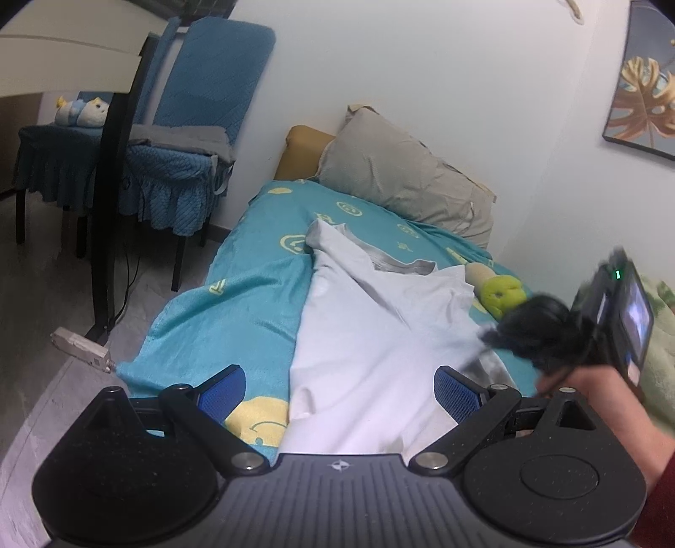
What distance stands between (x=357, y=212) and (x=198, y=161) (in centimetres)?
46.5

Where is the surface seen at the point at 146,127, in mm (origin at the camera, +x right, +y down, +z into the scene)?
(-622, -528, 759)

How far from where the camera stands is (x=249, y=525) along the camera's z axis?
0.04 m

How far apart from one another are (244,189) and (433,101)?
83.9 centimetres

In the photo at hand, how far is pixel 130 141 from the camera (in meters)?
0.62

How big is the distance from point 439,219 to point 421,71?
62.0 cm

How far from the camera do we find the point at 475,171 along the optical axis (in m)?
1.19

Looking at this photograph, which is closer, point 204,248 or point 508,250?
point 204,248

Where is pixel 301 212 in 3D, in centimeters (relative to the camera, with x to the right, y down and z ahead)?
(-8.5, -17.4, 66.2)

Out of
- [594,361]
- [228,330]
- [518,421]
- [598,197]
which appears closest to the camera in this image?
[518,421]

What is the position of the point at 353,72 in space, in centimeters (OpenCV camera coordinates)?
(4.6, -83.1, 97.4)

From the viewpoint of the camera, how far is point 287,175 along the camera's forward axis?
3.355ft

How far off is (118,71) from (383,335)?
0.59 m

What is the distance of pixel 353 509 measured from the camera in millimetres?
46

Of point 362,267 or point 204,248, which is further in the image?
point 204,248

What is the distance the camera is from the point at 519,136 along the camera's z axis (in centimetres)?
111.9

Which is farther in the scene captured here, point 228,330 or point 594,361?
point 228,330

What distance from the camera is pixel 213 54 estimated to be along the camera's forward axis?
0.84m

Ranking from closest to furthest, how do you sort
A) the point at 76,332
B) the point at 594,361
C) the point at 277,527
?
the point at 277,527 < the point at 594,361 < the point at 76,332

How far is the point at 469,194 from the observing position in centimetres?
106.1

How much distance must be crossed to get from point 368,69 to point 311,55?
223mm

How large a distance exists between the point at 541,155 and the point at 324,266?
138.5cm

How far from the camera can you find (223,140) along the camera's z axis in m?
0.93
